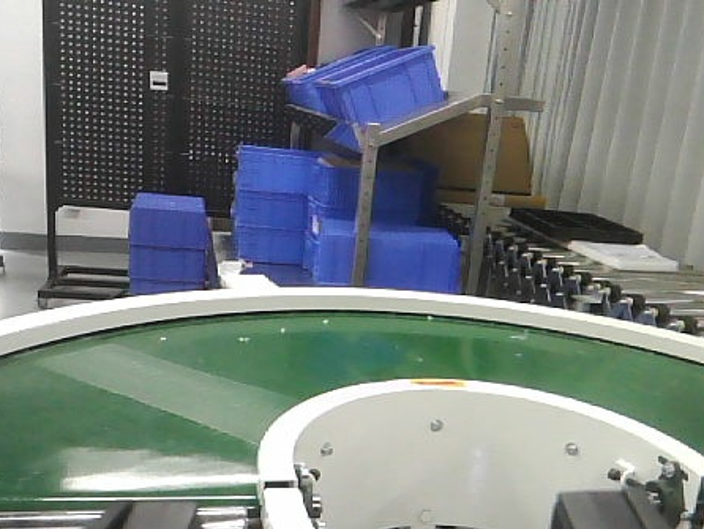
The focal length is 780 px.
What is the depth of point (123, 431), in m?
1.00
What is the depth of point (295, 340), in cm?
144.3
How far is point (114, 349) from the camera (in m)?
1.29
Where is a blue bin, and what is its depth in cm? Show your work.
Pixel: (265, 169)
Endpoints: (239, 167), (310, 173)
Size in the image = √((310 − 239)² + (173 − 167)²) = 71 px
Real size ≈ 31.5 cm
Distance = focal length × real size ÷ size in the image = 780 × 31.5 ÷ 71 = 346.1 cm
